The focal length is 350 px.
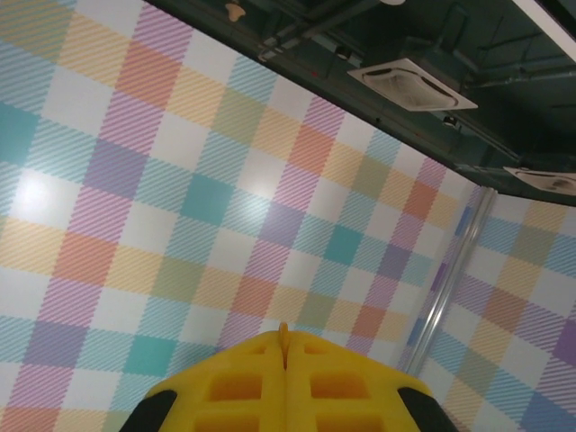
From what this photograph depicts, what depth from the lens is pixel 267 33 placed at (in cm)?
59.5

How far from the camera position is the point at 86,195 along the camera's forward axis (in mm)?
618

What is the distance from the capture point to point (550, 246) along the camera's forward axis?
832 mm

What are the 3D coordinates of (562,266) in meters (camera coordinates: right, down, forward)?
(0.639, 0.113, 0.798)

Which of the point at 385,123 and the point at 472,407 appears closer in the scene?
the point at 385,123

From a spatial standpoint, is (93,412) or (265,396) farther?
(93,412)

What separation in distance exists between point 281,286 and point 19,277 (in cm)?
50.3

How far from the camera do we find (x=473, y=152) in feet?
2.836

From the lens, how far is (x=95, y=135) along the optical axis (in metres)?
0.602

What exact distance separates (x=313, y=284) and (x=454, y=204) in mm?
468

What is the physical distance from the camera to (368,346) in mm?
973

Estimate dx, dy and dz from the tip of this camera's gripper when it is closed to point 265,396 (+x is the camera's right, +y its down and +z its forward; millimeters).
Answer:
(-4, -2, -27)

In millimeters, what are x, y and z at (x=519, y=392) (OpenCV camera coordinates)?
(541, 401, 799)

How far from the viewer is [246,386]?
7.2 centimetres

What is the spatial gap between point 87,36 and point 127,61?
0.215 feet

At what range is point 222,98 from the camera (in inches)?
26.39

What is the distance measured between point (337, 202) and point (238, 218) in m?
0.239

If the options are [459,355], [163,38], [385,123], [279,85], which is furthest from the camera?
[459,355]

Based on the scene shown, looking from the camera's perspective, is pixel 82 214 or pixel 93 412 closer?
pixel 82 214

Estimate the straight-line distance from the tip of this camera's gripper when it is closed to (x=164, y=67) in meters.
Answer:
0.639

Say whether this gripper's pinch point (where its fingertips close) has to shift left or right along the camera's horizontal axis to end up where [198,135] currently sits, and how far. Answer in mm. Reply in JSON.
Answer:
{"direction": "left", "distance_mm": 161}

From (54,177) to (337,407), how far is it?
670mm

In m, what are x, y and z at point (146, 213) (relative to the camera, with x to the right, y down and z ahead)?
(-0.257, -0.007, 0.665)

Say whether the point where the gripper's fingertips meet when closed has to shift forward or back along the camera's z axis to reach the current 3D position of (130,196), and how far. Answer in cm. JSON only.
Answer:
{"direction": "forward", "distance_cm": 55.4}

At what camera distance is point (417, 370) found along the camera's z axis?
1023 mm

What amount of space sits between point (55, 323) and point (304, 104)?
2.103ft

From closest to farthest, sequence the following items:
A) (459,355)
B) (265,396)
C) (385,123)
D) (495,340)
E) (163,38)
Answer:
(265,396) < (163,38) < (385,123) < (495,340) < (459,355)
